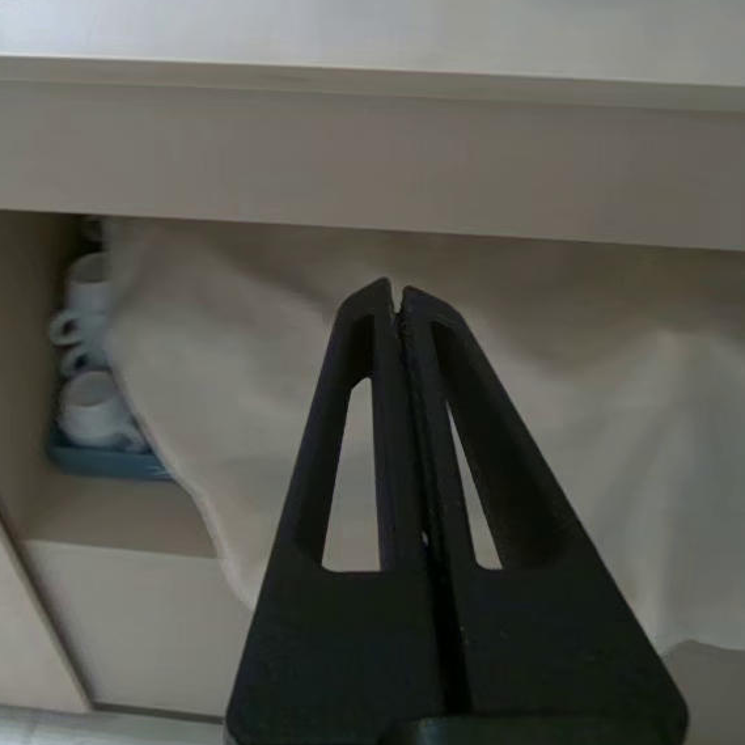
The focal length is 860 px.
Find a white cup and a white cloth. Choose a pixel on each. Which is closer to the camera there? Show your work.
White cup: pixel (97, 426), depth ≈ 83.4 cm
White cloth: pixel (697, 363), depth ≈ 69.2 cm
Compare the depths: 69.2 < 83.4
Answer: white cloth
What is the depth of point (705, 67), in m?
0.431
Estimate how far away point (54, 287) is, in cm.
84.8
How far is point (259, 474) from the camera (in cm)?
79.0
